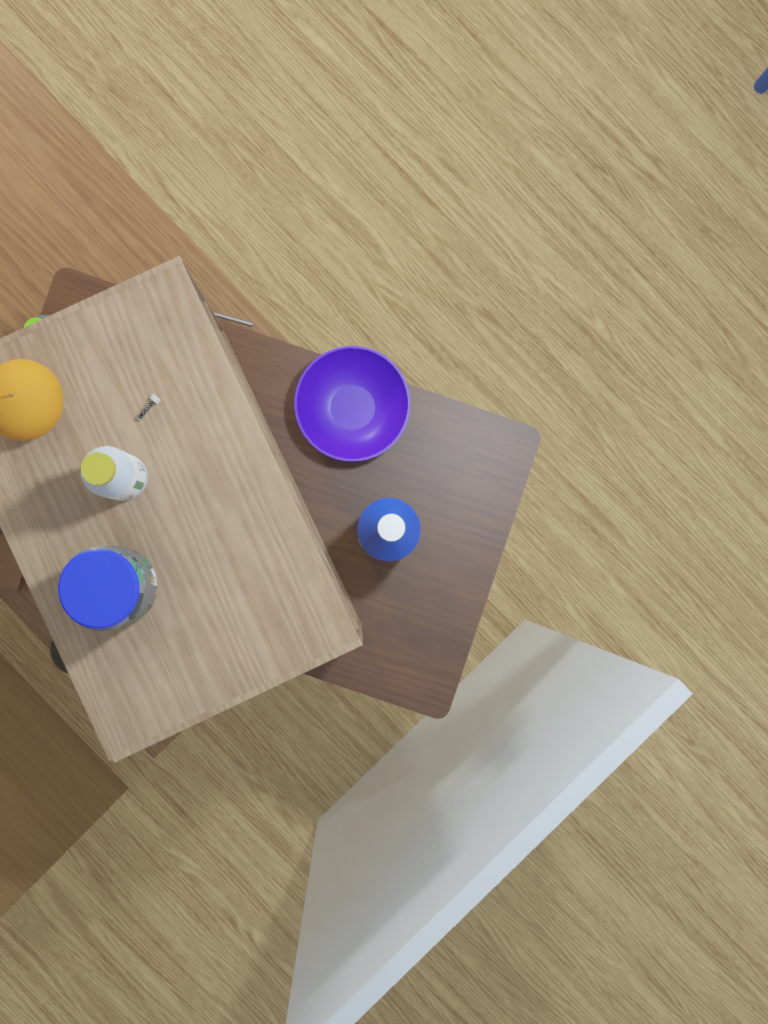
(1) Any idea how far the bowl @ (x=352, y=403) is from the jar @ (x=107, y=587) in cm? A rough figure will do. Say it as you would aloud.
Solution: Sixty-two centimetres.
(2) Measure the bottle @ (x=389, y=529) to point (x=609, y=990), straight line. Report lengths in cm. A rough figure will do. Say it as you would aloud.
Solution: One hundred thirty-eight centimetres.
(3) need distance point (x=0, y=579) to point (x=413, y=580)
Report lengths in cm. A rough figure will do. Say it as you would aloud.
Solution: Fifty-four centimetres.
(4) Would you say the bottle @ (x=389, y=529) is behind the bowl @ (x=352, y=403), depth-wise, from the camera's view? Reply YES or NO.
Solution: NO.
